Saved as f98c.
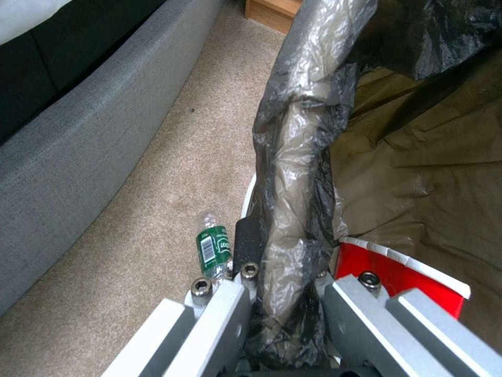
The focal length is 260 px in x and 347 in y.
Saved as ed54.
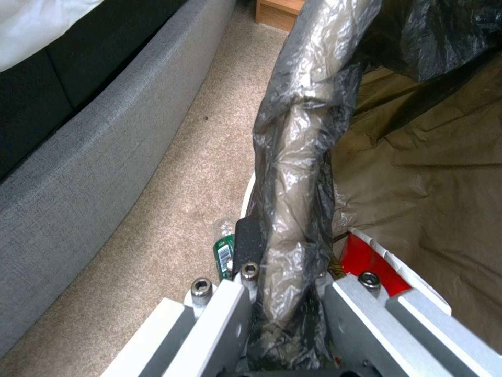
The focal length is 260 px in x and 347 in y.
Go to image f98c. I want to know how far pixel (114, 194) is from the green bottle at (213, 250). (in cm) Approx. 22.2 centimeters
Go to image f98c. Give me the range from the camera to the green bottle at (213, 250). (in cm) Approx. 43.6 centimeters
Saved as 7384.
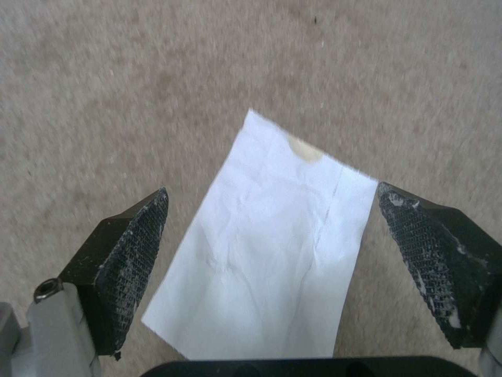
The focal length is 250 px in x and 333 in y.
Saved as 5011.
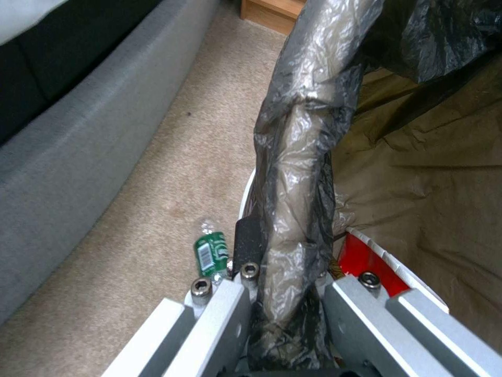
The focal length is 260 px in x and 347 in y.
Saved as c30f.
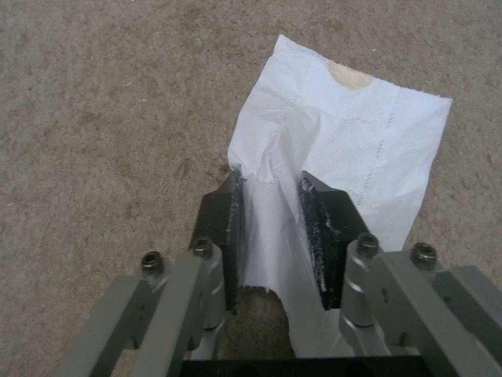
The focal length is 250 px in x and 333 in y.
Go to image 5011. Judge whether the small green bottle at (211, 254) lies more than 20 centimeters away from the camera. Yep
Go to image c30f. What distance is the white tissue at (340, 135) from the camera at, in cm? Approx. 13.9 centimeters
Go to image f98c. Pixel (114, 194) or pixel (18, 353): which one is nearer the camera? Pixel (18, 353)
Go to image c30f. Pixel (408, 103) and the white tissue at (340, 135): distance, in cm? Approx. 4.2 centimeters
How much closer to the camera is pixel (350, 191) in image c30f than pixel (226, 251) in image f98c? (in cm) 31.0 centimeters
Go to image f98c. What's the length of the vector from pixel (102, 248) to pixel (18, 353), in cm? Approx. 14.9 centimeters
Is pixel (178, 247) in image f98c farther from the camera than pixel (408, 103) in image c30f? Yep
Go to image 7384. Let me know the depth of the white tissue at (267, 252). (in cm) Approx. 17.9 centimeters
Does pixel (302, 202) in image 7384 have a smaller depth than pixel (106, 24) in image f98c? Yep
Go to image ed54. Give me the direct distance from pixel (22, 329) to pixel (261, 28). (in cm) Approx. 85.6 centimeters
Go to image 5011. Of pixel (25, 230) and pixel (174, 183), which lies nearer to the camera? Pixel (25, 230)
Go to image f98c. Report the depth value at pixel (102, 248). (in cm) Approx. 45.1 centimeters
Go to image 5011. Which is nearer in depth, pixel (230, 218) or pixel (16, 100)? Pixel (16, 100)
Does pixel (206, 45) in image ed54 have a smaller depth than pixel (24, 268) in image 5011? Nope
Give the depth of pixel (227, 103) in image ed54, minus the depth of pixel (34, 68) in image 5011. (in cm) 36.5 centimeters
